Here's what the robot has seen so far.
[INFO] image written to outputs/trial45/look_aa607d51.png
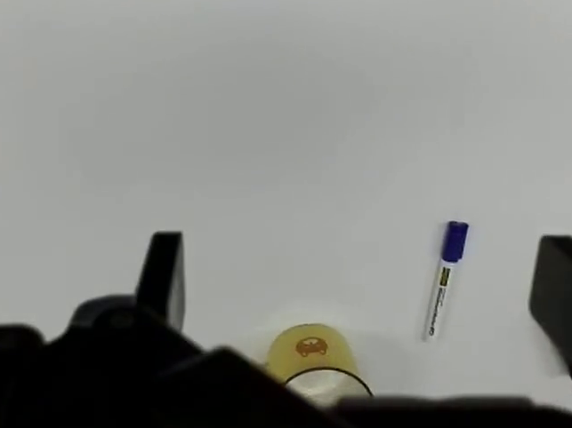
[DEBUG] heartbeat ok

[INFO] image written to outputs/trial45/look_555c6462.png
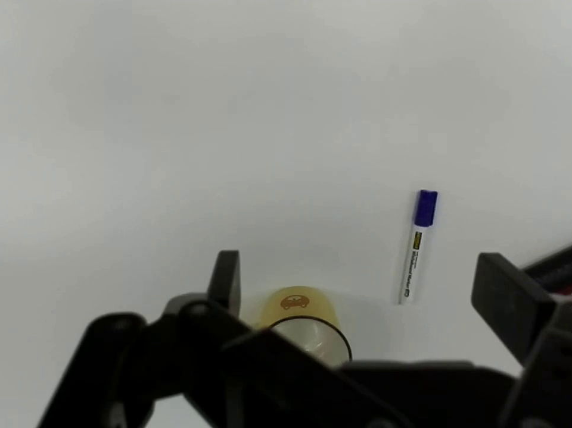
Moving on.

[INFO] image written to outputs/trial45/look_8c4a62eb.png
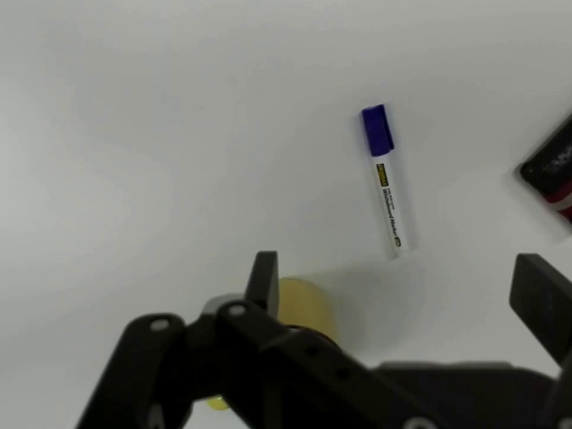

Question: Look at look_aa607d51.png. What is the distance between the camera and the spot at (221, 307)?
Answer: Depth: 25.8 in.

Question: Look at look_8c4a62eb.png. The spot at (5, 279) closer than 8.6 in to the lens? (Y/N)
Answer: N

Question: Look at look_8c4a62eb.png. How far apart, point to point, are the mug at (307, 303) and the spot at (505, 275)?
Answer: Close to 7.5 in.

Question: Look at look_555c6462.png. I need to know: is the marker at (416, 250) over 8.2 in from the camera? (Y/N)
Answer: Y

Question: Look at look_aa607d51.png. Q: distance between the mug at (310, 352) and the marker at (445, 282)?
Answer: I'd say 6.0 in.

